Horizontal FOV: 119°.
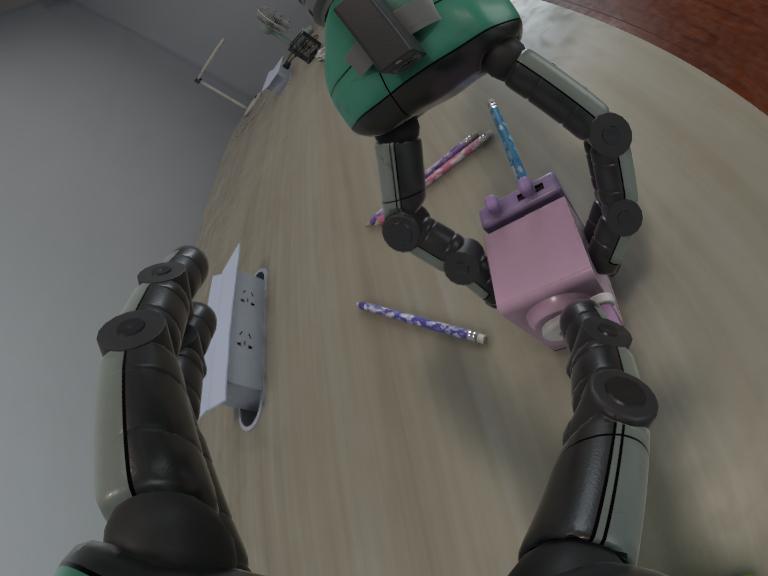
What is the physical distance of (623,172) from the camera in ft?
0.382

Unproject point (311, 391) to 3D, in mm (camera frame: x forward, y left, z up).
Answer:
(375, 76, -109)

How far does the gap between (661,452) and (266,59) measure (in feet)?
10.043

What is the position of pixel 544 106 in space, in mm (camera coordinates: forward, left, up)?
(119, -60, 68)

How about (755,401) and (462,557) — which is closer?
(755,401)

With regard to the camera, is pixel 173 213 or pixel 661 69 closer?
pixel 661 69

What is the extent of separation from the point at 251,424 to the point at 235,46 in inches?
111.55

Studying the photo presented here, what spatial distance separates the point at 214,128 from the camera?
6.528 feet

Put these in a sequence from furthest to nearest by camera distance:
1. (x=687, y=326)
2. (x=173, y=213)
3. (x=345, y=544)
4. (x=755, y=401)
(x=173, y=213)
(x=345, y=544)
(x=687, y=326)
(x=755, y=401)

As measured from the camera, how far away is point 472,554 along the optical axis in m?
0.187

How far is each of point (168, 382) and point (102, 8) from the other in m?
3.349

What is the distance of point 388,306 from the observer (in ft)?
1.098

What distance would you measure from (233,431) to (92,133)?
1.652 metres

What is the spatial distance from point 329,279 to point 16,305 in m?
1.080

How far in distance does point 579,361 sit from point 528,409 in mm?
123

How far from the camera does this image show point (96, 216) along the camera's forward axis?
43.27 inches

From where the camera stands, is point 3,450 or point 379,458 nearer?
point 379,458

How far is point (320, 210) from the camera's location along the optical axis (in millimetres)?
521

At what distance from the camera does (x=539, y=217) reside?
0.522 feet

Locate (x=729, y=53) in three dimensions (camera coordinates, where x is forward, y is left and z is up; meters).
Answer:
(0.682, -1.188, 0.806)

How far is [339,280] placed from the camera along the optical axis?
41.2cm

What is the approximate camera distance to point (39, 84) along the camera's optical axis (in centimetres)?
106.5

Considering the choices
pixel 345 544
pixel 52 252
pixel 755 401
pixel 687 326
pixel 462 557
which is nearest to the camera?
pixel 755 401
